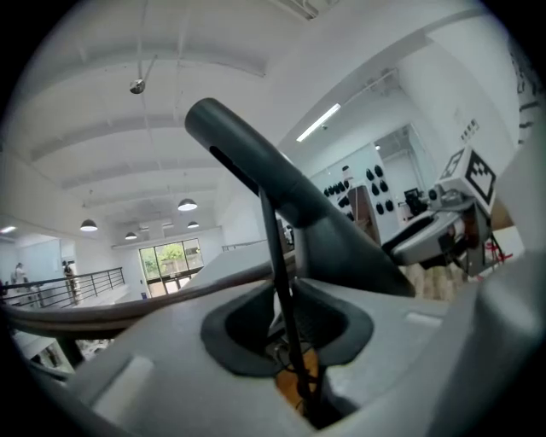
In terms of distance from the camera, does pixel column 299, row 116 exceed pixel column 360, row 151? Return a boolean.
false
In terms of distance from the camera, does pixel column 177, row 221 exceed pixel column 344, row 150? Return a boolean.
true
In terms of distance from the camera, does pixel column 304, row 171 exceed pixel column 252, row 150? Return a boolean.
true
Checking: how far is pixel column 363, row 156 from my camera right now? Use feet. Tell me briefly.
The depth is 8 ft.
